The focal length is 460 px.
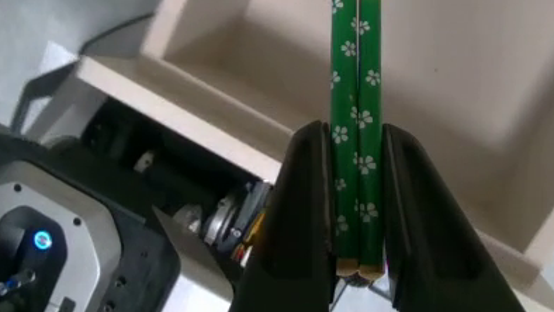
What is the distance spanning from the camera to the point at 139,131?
2.388 ft

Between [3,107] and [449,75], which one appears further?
[3,107]

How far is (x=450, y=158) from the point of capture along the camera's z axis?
46.8 centimetres

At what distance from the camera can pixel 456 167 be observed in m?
0.469

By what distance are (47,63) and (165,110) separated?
0.750 meters

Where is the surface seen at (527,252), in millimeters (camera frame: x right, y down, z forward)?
(190, 73, 331)

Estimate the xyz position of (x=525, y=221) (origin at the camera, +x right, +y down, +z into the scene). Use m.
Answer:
(0.201, 0.053, 0.356)

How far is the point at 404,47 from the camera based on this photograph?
460 millimetres

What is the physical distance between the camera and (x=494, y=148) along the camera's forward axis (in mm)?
457

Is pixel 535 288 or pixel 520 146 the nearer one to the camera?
pixel 535 288

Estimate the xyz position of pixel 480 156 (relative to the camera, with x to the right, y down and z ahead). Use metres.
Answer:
(0.212, 0.001, 0.462)

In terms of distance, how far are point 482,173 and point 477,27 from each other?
5.89 inches

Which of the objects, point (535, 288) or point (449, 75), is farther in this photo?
point (449, 75)

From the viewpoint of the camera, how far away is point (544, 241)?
327 mm

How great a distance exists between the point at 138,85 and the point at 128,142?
410mm

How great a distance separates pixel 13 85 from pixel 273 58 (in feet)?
2.428

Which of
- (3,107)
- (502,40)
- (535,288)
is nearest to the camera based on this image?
(535,288)

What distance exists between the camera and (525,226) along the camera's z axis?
0.350 metres

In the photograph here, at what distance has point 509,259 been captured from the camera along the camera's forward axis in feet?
1.080

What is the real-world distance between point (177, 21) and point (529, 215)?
321mm

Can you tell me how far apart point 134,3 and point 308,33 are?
535 mm

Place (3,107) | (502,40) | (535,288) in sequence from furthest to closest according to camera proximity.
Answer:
(3,107) > (502,40) > (535,288)

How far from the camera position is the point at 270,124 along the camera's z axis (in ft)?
1.212
